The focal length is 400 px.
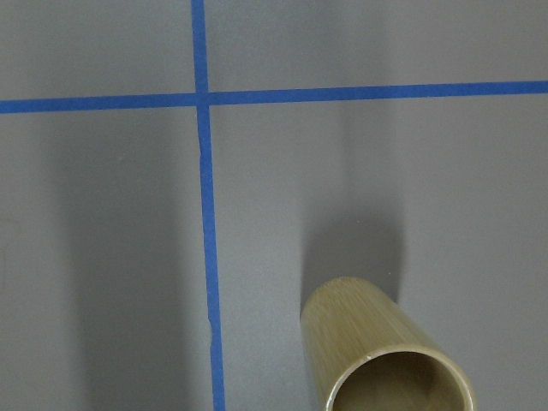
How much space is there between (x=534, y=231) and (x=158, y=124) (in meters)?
0.324

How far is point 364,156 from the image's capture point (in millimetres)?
322

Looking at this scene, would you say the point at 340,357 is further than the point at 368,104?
No

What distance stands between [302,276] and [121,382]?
0.180 metres

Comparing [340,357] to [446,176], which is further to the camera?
[446,176]

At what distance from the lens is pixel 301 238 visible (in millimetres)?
328

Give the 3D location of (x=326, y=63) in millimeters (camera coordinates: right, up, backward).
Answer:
(41, 111, -312)

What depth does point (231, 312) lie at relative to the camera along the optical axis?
0.333 m

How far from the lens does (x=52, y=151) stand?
0.314m

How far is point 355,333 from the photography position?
0.755ft

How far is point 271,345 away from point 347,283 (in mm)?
86

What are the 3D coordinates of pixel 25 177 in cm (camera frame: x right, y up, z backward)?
(-20.0, 2.1, -31.6)

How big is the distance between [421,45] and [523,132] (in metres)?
0.110

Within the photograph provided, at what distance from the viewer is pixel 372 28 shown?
311 mm

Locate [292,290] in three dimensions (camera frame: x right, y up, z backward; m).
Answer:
(0.015, -0.073, -0.333)

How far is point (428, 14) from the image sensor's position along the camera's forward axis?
1.019 feet

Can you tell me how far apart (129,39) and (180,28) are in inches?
1.58

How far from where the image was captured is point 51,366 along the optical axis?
13.16 inches

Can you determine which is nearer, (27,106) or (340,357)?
(340,357)

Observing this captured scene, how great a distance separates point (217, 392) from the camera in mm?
341
